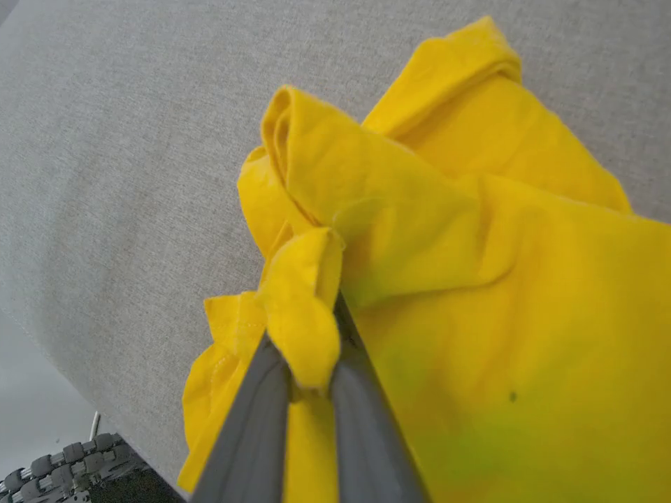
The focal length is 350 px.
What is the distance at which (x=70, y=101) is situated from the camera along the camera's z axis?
0.706 feet

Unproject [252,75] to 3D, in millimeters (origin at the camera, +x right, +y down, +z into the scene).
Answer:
(-43, -91, 174)

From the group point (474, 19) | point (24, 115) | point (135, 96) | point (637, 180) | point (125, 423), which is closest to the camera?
point (637, 180)

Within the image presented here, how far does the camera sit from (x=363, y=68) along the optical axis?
0.519 ft

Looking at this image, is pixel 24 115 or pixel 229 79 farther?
pixel 24 115

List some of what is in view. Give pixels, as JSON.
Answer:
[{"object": "garment", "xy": [531, 314]}]

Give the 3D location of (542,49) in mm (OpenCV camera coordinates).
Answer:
(84, -82, 142)

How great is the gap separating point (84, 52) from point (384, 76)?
221 millimetres

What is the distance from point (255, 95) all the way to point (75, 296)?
15.7 cm

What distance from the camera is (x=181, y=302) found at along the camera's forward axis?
0.535 ft

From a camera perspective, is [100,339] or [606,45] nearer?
[606,45]

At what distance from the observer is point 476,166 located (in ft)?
0.418

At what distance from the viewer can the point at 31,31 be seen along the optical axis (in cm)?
26.7

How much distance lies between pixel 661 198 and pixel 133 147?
23.8 cm

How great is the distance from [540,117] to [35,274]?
0.286 metres

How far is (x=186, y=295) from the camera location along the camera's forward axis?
6.39 inches

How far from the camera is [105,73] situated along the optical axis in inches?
8.27

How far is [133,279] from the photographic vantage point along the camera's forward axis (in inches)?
6.91
